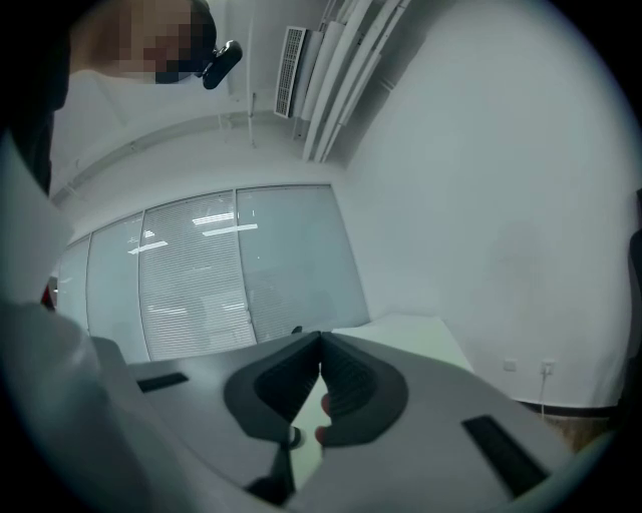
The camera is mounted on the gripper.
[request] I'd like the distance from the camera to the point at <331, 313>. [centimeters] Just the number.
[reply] 129.5
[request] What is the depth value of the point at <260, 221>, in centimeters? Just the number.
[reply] 133.0
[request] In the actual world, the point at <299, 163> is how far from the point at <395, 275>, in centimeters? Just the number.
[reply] 160.9
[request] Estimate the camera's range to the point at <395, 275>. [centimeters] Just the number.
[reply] 130.9
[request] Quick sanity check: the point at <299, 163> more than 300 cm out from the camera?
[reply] No.
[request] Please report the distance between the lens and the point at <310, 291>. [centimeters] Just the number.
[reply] 129.7
